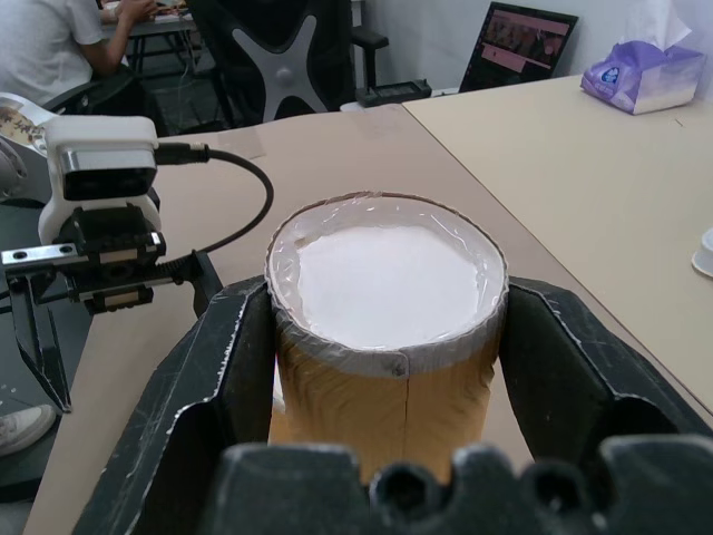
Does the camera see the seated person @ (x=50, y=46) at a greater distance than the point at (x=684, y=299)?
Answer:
yes
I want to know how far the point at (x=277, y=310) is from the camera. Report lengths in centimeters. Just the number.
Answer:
8.9
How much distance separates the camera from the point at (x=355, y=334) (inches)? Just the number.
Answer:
3.2
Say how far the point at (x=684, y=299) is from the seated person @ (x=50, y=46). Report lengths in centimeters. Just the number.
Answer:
158.4
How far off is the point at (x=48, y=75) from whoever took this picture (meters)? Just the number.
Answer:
1.258
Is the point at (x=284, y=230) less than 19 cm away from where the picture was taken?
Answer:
yes
